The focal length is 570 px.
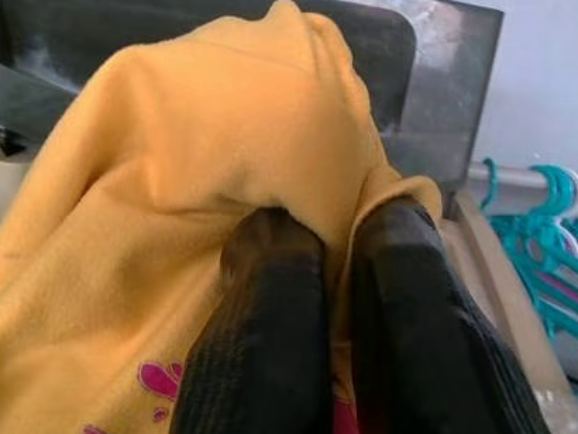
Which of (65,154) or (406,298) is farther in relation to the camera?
(65,154)

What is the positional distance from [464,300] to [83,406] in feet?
0.215

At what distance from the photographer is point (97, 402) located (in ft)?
0.314

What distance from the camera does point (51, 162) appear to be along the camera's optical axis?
0.100 metres

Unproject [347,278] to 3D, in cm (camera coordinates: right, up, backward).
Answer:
(0.8, -0.9, -8.1)

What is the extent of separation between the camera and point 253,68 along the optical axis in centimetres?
9.2

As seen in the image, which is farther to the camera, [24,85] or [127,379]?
[24,85]

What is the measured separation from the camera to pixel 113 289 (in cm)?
9.8

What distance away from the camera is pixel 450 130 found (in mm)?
373

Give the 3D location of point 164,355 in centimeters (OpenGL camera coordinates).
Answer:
(-2.0, -2.2, -9.4)

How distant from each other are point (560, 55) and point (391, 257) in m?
0.553

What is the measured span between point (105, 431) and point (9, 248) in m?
0.037

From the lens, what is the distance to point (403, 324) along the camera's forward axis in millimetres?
63

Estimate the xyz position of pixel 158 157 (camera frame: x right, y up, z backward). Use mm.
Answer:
(-22, 10, -94)

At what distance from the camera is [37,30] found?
0.412 meters

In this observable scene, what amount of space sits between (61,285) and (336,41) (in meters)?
0.064

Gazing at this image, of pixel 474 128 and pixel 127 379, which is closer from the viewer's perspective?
pixel 127 379

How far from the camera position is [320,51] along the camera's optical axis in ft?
0.309

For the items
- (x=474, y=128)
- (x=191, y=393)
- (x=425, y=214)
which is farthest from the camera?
(x=474, y=128)

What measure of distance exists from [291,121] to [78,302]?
0.048 metres

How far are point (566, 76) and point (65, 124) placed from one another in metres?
0.551

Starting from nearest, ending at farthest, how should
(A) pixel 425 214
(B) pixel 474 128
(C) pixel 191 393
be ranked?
(C) pixel 191 393, (A) pixel 425 214, (B) pixel 474 128

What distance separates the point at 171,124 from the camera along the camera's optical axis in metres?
0.094
